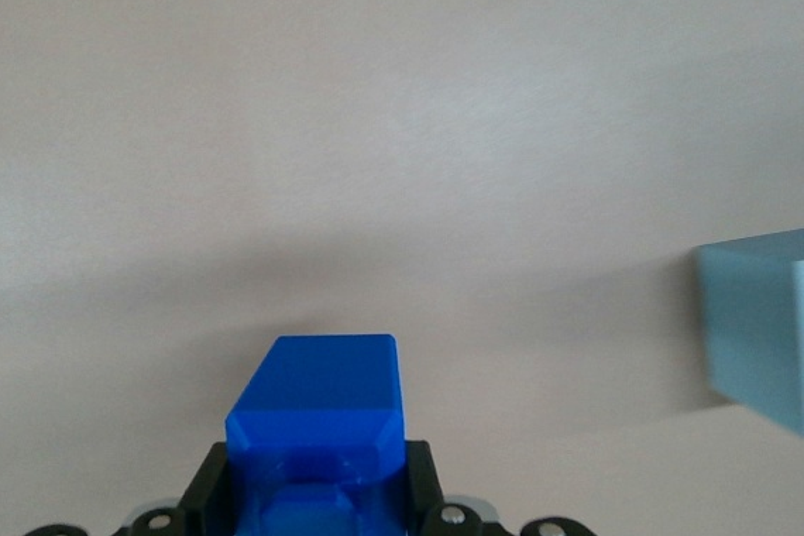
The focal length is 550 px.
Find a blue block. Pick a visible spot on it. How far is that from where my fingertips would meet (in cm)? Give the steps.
Where the fingertips would meet: pixel (324, 454), depth ~ 15.5 cm
Blue block: pixel (316, 436), depth ~ 13.9 cm
Forward = object depth - fingertip depth = 13.9 - 15.5 = -1.6 cm
Right of the fingertips ~ -0.1 cm
Down from the fingertips ~ -1.0 cm
Total distance = sqrt(forward**2 + right**2 + down**2) = sqrt((-1.6)**2 + (-0.1)**2 + (-1.0)**2) = 1.9 cm
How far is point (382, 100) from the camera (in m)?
0.321
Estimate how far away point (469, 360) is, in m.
0.341
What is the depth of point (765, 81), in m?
0.315
